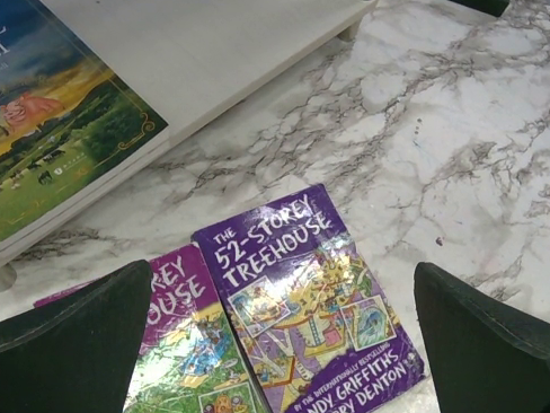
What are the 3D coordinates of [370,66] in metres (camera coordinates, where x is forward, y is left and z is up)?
(0.546, -0.119, 0.175)

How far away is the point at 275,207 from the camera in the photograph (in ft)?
1.331

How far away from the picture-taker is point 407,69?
55.5 cm

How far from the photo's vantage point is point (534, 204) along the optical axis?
492mm

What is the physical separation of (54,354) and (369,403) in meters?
0.304

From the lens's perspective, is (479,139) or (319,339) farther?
(479,139)

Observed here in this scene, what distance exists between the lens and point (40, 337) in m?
0.087

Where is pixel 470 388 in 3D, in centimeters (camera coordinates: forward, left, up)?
(9.8, -4.5, -4.2)

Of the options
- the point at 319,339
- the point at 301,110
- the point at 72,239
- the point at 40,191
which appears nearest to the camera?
the point at 40,191

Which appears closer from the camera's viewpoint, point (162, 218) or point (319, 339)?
point (319, 339)

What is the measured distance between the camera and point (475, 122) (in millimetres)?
535

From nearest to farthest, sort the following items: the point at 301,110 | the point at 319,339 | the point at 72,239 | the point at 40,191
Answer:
1. the point at 40,191
2. the point at 319,339
3. the point at 72,239
4. the point at 301,110

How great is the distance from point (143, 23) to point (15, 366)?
0.408 meters

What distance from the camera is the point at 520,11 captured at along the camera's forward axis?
2.164ft

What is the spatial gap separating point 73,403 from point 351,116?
0.449 metres

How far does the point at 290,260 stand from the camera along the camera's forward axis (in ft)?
1.268

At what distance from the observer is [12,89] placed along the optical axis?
0.344m

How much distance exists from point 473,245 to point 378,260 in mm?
113

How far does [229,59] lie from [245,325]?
245mm

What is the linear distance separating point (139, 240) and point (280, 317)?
0.466 feet

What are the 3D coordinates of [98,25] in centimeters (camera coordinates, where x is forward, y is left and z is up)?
(41.6, 16.1, 16.6)

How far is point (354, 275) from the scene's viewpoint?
1.272 ft

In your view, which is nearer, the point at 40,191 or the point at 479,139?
the point at 40,191
